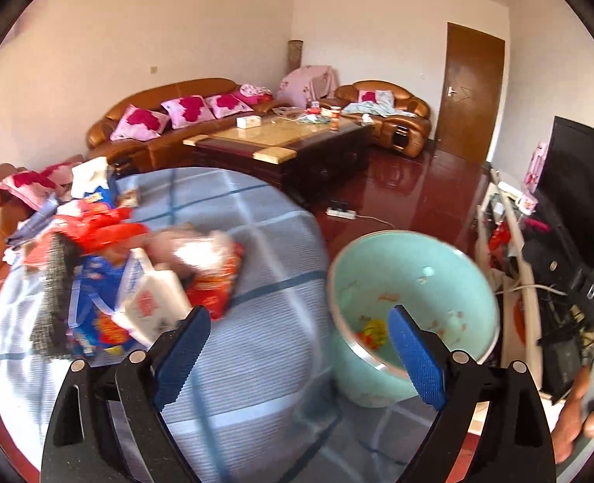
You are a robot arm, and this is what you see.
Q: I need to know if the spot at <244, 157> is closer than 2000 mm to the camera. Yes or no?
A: Yes
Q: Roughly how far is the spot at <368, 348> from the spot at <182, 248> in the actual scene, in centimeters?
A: 17.9 cm
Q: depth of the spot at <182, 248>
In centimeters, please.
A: 17.9 cm
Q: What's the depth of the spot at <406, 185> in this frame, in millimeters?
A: 1839 mm
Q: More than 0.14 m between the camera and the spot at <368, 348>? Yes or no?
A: Yes
